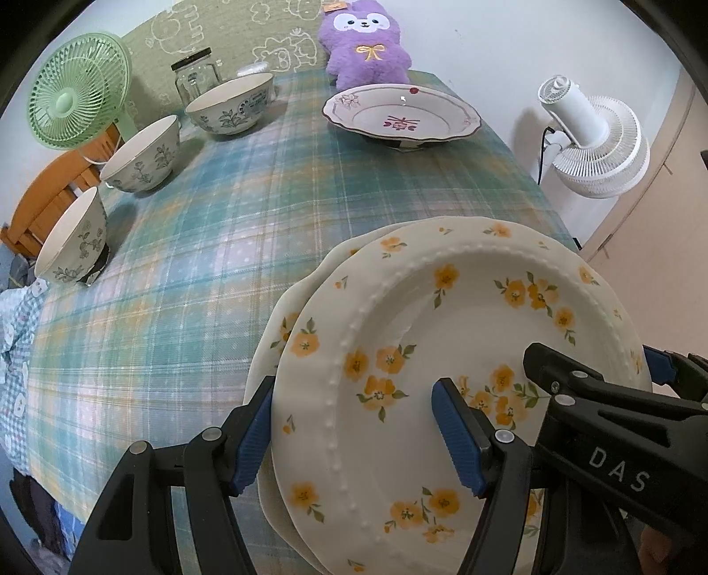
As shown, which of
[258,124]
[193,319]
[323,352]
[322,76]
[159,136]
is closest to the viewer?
[323,352]

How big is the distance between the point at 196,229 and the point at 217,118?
0.154m

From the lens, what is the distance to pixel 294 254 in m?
0.191

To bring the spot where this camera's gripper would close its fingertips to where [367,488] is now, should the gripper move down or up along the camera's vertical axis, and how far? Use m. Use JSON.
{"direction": "down", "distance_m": 0.039}

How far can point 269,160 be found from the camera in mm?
249

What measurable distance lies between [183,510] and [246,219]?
23.3 cm

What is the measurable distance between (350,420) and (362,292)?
5.5cm

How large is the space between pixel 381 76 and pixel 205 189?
30.8cm

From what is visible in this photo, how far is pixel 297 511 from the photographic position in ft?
0.259

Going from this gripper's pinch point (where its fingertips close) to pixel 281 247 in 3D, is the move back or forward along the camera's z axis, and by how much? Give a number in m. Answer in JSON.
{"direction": "forward", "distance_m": 0.064}

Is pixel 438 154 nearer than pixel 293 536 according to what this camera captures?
No

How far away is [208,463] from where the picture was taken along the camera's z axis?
0.195 ft

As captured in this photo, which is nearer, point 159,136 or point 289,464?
point 289,464

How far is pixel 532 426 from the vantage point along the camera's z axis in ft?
0.364

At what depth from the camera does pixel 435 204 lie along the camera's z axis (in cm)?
20.5

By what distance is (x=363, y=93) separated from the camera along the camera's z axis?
269mm

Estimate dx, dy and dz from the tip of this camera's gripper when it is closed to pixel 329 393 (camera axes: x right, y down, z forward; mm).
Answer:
(-11, -2, -30)

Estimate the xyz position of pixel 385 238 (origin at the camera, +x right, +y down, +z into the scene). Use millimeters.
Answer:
(14, -36, 135)

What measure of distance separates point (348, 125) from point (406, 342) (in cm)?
21.0

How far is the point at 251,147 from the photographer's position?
26.7 cm

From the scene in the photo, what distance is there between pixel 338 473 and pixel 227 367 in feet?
0.347

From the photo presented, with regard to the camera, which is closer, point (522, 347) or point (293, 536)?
point (293, 536)

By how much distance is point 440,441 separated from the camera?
114 mm

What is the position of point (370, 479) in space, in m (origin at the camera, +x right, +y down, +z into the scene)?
(0.005, 0.072, 0.098)

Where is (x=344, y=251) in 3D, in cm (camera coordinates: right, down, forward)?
(-0.7, -3.0, 14.3)

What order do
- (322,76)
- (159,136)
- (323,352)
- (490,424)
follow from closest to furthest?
(490,424) → (323,352) → (159,136) → (322,76)

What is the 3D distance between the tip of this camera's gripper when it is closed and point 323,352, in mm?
31
